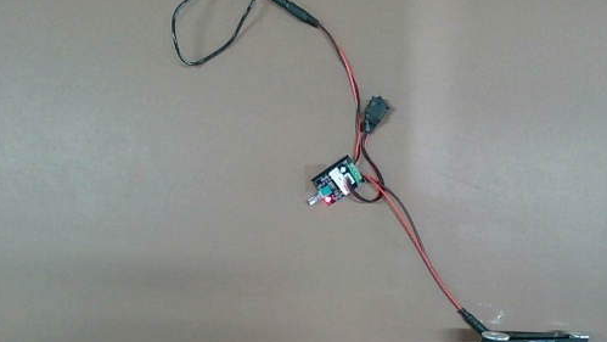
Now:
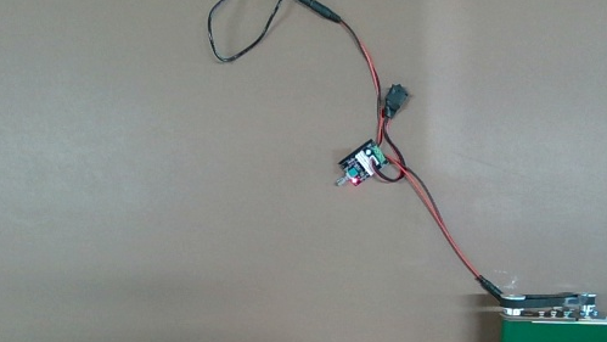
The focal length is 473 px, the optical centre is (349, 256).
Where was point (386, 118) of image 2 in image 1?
[364, 133]
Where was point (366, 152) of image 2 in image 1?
[341, 170]
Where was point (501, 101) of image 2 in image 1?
[492, 118]
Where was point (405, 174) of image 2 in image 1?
[384, 195]
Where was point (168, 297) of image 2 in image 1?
[122, 318]
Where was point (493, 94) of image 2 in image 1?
[483, 110]
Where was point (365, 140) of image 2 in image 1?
[341, 156]
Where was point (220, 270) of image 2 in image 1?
[179, 291]
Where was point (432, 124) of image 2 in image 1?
[415, 141]
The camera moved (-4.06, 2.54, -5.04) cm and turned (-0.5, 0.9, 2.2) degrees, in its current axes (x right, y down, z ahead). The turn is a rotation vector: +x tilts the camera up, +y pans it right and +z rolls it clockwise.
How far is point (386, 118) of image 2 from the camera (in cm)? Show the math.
Same point in image 1: (364, 133)
Lens distortion: small
Without the rotation = (364, 133) rotated by (0.5, -0.9, -2.2) degrees = (352, 128)
Disparity in x = 352 - 386 = -34 px
Pixels from centre = 352 - 349 = 3 px
Depth = (focal length × move right - pixels from centre × move ahead) / disparity = (473 × (-4.06) - 3 × (-5.04)) / (-34) = (-1920.38 - (-15.12)) / (-34) = -1905.26 / (-34) = 56.0 cm
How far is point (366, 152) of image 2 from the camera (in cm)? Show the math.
Same point in image 1: (341, 170)
Lens distortion: small
Without the rotation = (341, 170) rotated by (0.5, -0.9, -2.2) degrees = (330, 166)
Disparity in x = 330 - 366 = -36 px
Pixels from centre = 330 - 349 = -19 px
Depth = (focal length × move right - pixels from centre × move ahead) / disparity = (473 × (-4.06) - (-19) × (-5.04)) / (-36) = (-1920.38 - 95.76) / (-36) = -2016.14 / (-36) = 56.0 cm
